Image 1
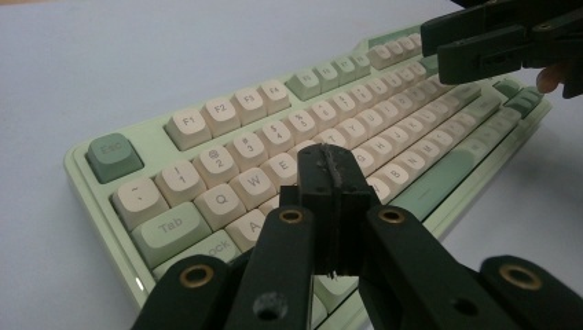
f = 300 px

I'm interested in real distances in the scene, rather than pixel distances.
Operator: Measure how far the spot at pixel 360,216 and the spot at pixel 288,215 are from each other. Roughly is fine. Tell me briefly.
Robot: approx 2 centimetres
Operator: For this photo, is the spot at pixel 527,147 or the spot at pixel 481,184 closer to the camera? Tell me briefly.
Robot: The spot at pixel 481,184, it seems.
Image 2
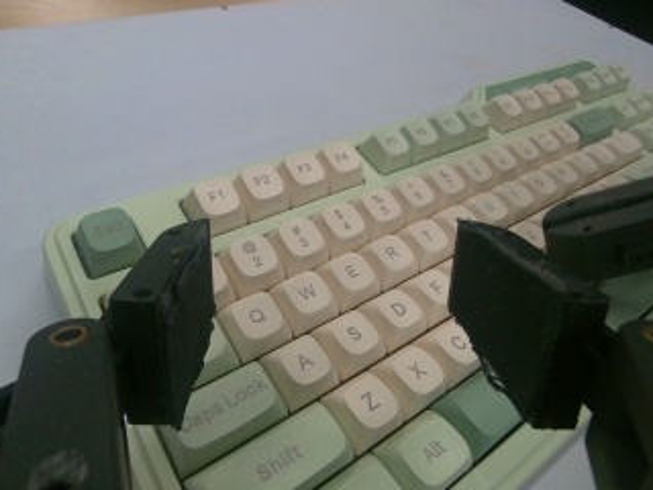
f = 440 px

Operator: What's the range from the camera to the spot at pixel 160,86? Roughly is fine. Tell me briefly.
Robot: 26 centimetres from the camera.
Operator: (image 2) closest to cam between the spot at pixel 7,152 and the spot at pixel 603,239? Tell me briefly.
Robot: The spot at pixel 603,239.
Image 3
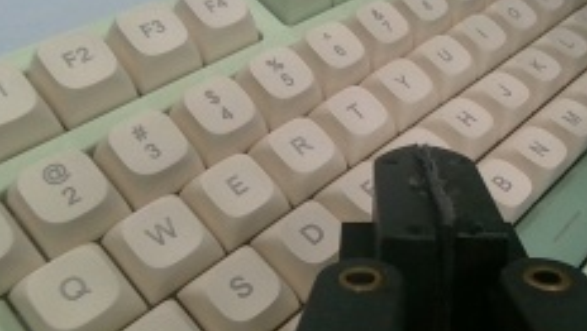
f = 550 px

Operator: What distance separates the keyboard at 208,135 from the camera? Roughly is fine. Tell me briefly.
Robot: Around 13 centimetres.
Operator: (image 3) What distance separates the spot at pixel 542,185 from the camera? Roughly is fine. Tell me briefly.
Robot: 14 centimetres, roughly.
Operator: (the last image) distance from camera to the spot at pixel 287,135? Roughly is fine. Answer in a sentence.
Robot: It's 13 centimetres away.
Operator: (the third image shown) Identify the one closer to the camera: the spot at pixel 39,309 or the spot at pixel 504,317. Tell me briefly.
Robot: The spot at pixel 504,317, by the look of it.
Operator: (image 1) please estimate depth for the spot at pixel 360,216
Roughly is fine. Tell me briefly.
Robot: 8 centimetres, roughly.
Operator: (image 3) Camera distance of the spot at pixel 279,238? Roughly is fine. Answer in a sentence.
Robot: Its depth is about 12 centimetres.
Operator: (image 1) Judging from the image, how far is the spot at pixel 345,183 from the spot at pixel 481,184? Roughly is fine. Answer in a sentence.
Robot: They're about 16 centimetres apart.
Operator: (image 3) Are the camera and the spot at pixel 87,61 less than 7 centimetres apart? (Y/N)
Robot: N
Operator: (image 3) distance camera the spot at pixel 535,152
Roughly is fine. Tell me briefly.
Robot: Close to 14 centimetres.
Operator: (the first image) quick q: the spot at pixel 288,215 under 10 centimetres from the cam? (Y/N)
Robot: Y
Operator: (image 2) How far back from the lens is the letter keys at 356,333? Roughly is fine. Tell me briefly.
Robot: 14 centimetres from the camera.
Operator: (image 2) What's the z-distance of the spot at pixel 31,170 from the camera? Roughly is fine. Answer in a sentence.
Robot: It's roughly 19 centimetres from the lens.
